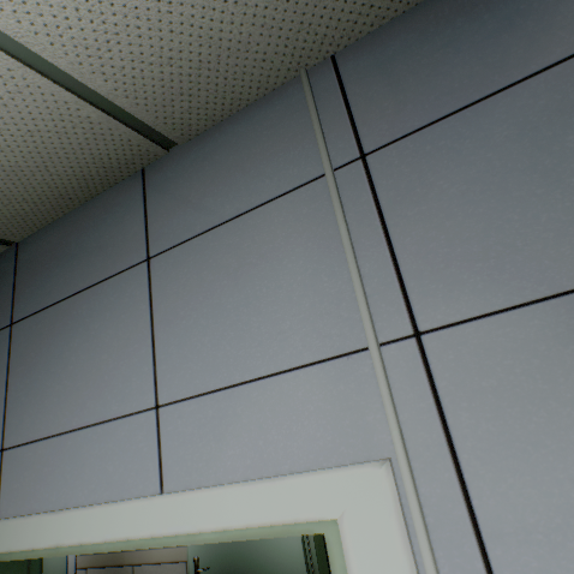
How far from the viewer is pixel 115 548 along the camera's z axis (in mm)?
1220

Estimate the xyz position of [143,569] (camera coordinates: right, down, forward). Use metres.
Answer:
(-1.77, 3.53, 5.28)

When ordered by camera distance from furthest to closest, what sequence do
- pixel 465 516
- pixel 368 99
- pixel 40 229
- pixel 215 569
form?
pixel 215 569
pixel 40 229
pixel 368 99
pixel 465 516

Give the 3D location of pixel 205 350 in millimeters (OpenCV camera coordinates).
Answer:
(-232, 179, 1163)

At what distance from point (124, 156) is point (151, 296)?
0.52 metres

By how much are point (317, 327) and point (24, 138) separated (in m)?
1.11

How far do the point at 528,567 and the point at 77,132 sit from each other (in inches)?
62.8

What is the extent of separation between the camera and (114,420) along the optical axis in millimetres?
1308

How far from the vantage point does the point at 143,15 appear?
93 cm

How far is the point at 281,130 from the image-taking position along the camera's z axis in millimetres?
1160

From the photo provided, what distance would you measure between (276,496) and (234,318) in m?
0.46

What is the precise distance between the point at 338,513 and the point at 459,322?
49 centimetres

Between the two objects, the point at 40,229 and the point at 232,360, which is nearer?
the point at 232,360

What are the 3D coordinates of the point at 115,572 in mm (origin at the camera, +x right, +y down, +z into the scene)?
(-2197, 3687, 5512)

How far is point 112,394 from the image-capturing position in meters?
1.34

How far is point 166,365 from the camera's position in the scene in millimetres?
1235

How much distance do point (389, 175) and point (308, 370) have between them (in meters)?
0.54

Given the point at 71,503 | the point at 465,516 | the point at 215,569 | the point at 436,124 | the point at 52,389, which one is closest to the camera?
the point at 465,516

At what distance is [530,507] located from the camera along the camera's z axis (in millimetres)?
699

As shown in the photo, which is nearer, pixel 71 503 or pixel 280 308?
pixel 280 308

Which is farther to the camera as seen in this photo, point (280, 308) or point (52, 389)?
point (52, 389)

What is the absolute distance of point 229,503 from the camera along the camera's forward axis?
1.02 meters

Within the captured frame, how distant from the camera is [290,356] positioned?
1.01 meters
